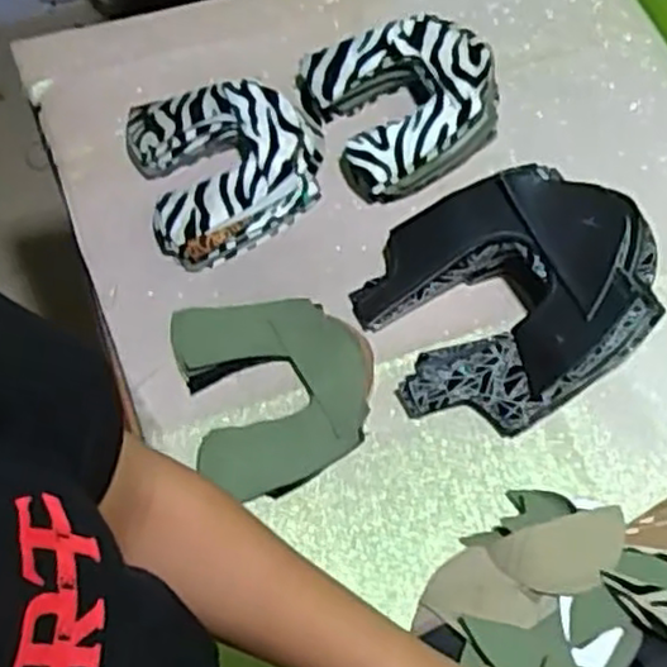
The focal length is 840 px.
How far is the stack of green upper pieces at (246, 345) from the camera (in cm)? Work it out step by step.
Edges: (173, 354), (373, 354)
True size ~ 15.8 cm
Size in pixels = 373 - 173 = 200 px
Depth = focal length * true size / size in pixels = 840 * 15.8 / 200 = 66.4 cm
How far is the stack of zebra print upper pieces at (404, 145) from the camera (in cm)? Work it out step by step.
Edges: (313, 124), (489, 46)
True size ~ 17.5 cm
Size in pixels = sqrt((489 - 313)**2 + (124 - 46)**2) = 193 px
Depth = focal length * true size / size in pixels = 840 * 17.5 / 193 = 76.2 cm
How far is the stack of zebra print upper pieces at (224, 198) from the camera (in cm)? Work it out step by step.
Edges: (153, 211), (322, 158)
True size ~ 15.7 cm
Size in pixels = sqrt((322 - 153)**2 + (211 - 158)**2) = 177 px
Depth = focal length * true size / size in pixels = 840 * 15.7 / 177 = 74.5 cm
